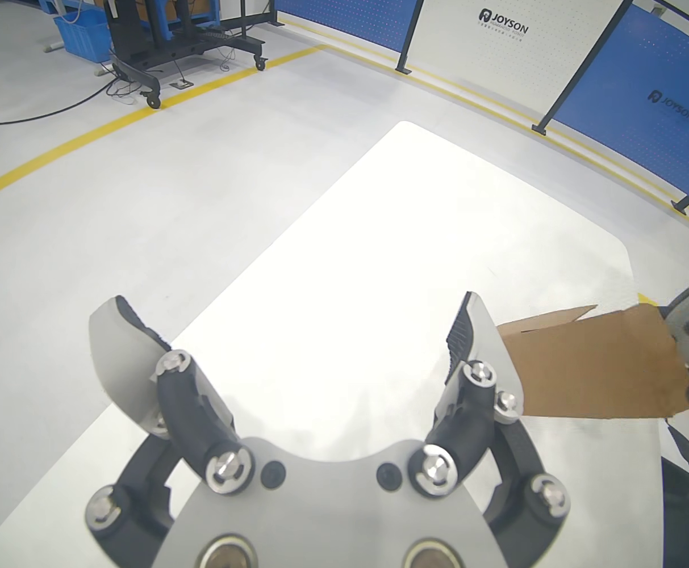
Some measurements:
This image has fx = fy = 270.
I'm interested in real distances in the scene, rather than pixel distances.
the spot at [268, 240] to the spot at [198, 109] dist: 115 cm
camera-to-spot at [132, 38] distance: 139 cm
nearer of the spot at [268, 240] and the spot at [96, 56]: The spot at [268, 240]
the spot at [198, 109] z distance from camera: 159 cm
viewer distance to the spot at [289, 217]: 124 cm
